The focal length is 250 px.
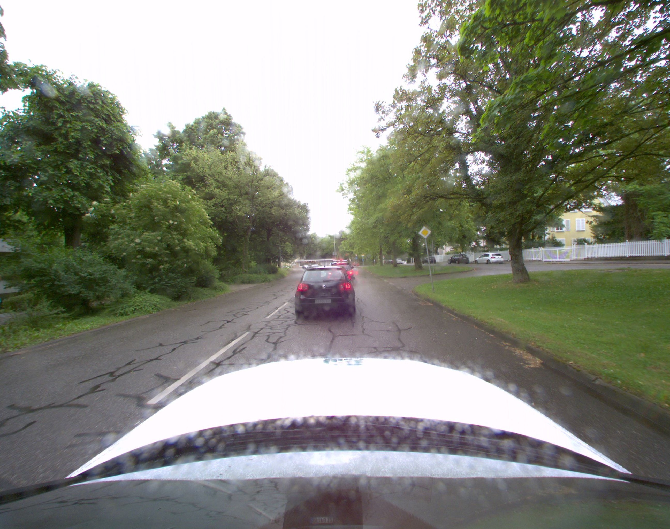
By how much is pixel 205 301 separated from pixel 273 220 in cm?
1726

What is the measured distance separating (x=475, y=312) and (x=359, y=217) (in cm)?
3171

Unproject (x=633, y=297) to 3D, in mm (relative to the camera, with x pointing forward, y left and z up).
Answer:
(6715, -7863, -925)

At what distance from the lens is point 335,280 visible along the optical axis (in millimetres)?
6756

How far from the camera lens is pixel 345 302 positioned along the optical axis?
666 centimetres

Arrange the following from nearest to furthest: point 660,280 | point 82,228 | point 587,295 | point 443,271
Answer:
point 587,295, point 660,280, point 82,228, point 443,271

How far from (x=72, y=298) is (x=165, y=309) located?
310 centimetres

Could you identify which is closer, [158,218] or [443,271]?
[158,218]

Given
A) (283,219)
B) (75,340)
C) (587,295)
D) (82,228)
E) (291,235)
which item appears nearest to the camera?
(75,340)

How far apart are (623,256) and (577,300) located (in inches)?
895

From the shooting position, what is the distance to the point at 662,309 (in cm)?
557

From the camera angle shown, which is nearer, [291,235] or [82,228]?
[82,228]

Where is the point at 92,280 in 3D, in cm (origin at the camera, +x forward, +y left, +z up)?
(974, 960, -69)

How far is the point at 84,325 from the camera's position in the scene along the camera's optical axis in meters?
7.45

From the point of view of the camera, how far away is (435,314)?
7.34 m

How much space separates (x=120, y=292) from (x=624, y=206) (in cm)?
3648

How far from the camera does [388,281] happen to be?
62.2ft

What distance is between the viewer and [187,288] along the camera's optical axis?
11.7 meters

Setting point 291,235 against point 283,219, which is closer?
point 283,219

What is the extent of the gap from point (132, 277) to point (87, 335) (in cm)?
444

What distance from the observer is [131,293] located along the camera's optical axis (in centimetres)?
935

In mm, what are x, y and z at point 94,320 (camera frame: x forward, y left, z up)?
(8014, 7848, -1825)

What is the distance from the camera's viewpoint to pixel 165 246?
10589mm
